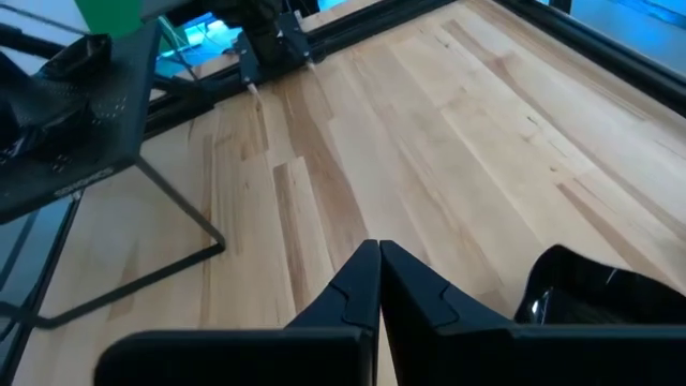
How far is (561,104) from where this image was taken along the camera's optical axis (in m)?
0.380

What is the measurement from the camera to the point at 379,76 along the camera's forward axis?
0.512 m

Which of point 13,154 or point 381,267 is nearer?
point 381,267

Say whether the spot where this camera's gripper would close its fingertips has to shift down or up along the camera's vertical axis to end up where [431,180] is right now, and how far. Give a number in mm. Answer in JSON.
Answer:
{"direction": "up", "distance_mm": 32}

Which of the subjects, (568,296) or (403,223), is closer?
(568,296)

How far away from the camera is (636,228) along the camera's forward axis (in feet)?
0.912

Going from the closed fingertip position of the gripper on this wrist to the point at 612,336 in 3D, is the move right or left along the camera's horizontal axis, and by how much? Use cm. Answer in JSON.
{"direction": "right", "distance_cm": 1.6}

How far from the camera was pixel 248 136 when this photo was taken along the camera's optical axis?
1.694 ft

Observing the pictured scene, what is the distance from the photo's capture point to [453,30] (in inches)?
20.91

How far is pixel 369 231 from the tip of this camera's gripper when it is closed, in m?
0.243

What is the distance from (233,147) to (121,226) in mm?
185

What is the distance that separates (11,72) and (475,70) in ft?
1.987

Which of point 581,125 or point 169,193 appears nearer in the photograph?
point 169,193

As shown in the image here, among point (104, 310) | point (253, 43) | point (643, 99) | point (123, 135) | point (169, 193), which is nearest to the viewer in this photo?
point (123, 135)

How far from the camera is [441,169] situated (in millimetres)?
373

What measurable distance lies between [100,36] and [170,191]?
26.7 cm

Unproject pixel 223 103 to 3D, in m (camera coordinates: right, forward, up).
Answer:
(-0.217, 0.600, 0.157)

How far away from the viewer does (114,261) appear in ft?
1.418

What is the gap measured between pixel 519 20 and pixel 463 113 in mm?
205

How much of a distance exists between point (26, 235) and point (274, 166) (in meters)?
0.402

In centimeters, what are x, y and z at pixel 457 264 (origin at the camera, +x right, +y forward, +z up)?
(9.5, 30.3, -6.2)

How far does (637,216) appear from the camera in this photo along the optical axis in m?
0.284

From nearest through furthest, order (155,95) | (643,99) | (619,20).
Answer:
(643,99), (155,95), (619,20)

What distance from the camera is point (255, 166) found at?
0.467 metres

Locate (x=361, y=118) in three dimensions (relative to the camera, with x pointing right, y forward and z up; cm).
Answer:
(1.7, 46.5, 10.1)

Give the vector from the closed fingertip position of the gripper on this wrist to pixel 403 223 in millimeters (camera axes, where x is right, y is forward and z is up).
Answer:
(44, 236, -11)

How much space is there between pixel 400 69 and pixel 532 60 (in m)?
0.174
